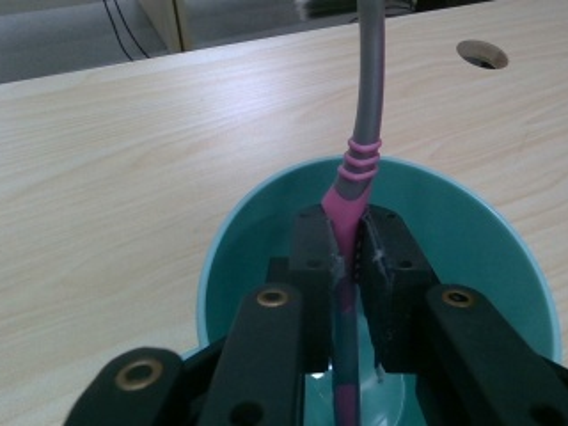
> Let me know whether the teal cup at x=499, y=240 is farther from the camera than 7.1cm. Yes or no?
yes
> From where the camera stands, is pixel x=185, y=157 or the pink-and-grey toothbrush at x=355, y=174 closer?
pink-and-grey toothbrush at x=355, y=174
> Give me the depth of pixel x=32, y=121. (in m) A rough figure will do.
0.27
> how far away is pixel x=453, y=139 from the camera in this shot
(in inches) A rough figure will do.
11
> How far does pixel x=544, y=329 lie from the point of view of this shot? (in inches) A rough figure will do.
3
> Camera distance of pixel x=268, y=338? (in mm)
61
